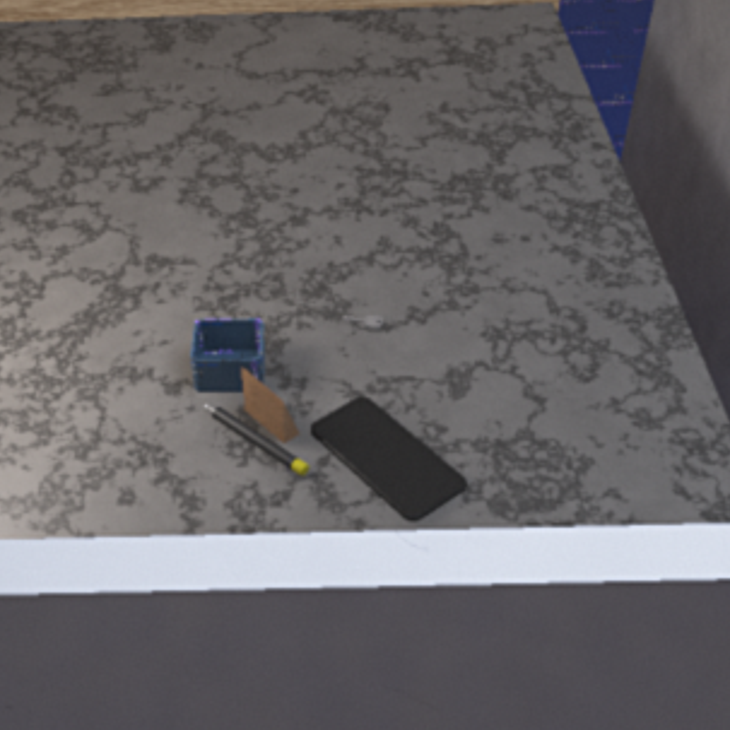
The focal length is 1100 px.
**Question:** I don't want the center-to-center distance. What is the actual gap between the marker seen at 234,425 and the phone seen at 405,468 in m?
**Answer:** 0.03 m

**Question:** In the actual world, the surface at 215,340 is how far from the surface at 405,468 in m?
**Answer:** 0.26 m

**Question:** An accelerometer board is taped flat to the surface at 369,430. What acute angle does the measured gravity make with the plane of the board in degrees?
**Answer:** 90°

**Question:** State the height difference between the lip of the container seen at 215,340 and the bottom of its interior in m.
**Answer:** 0.04 m

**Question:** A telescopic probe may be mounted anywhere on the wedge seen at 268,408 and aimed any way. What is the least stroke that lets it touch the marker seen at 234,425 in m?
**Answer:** 0.01 m

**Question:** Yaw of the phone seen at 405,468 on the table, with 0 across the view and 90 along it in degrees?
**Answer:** 49°

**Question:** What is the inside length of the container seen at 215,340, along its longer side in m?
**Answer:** 0.07 m

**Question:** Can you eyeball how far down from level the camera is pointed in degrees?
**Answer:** 43°

